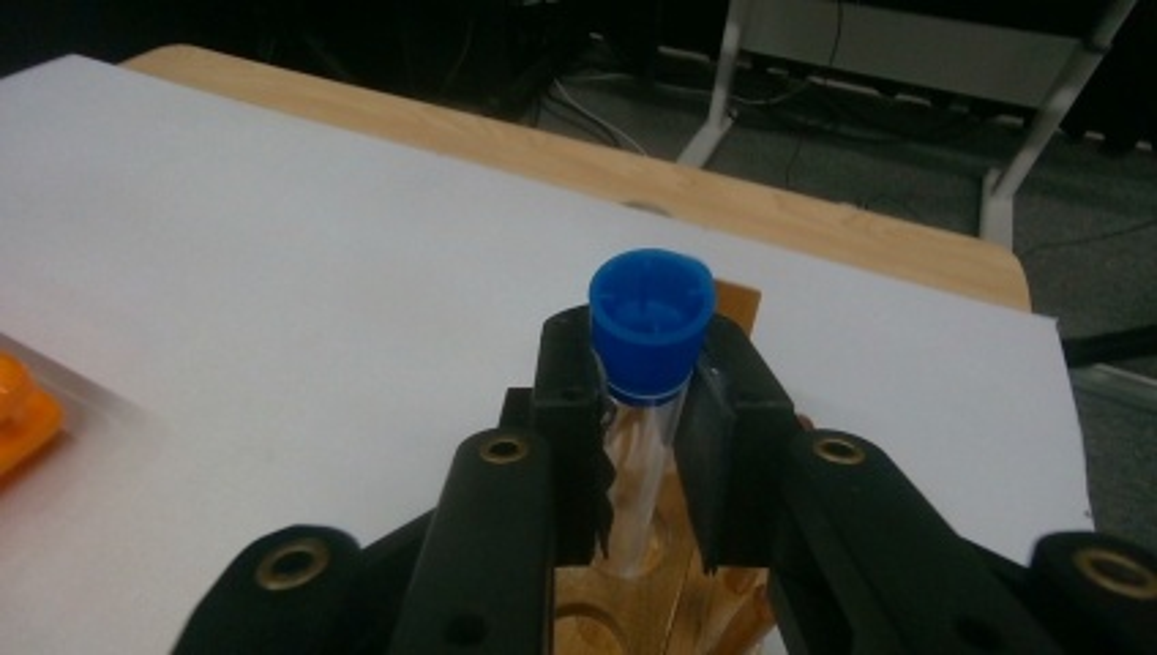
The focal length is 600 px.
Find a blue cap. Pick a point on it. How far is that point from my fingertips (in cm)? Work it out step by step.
Where the fingertips would meet: at (624, 361), depth ≈ 11.2 cm
Blue cap: at (653, 287), depth ≈ 7.4 cm
Ahead = object depth − fingertip depth = 7.4 − 11.2 = -3.8 cm
Right of the fingertips ≈ 0.1 cm
Down from the fingertips ≈ -1.1 cm
Total distance = √(ahead² + right² + down²) = √((-3.8)² + 0.1² + (-1.1)²) = 4.0 cm
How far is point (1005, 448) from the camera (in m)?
0.268
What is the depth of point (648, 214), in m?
0.389
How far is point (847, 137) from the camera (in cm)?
173.4
